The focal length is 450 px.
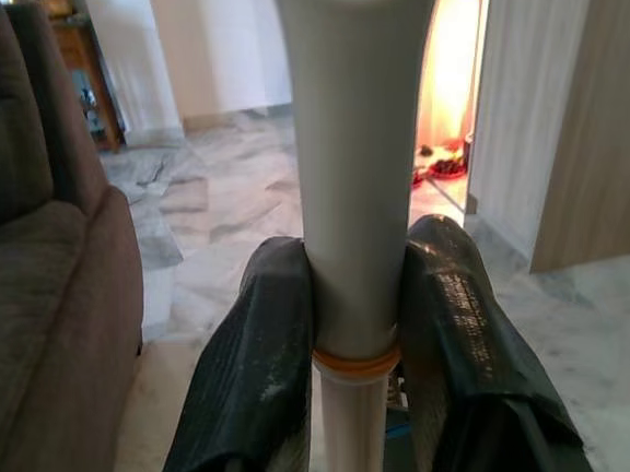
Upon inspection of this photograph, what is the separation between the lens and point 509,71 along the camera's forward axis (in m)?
1.244

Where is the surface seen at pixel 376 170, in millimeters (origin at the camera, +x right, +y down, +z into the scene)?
(10, -11, 73)

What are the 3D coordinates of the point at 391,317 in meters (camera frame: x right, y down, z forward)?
(0.015, 0.016, 0.091)

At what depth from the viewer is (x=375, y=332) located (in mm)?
91

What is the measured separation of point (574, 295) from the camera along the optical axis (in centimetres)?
120.8

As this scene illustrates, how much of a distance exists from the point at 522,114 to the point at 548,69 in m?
0.153

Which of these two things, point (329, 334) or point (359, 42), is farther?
point (329, 334)

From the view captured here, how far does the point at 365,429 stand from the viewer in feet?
0.398

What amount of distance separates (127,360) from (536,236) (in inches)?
42.86

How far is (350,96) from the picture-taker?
0.065m

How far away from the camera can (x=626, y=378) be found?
95.6cm

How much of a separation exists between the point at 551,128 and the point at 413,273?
121.0 cm

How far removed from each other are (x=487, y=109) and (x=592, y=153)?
36.4 cm

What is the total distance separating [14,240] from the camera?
0.816 m

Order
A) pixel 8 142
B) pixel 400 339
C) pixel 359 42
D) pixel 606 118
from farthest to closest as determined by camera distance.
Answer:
1. pixel 606 118
2. pixel 8 142
3. pixel 400 339
4. pixel 359 42

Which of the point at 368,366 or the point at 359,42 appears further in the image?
the point at 368,366

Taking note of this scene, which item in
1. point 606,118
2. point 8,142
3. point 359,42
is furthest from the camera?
point 606,118

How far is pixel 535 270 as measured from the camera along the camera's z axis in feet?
4.267

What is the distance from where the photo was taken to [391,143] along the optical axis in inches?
2.80

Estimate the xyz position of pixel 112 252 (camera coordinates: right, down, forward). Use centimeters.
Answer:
(-40.4, 3.3, 89.1)

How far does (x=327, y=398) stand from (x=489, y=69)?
1443 mm

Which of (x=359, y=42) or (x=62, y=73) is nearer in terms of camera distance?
(x=359, y=42)

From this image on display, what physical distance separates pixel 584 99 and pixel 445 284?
1185mm
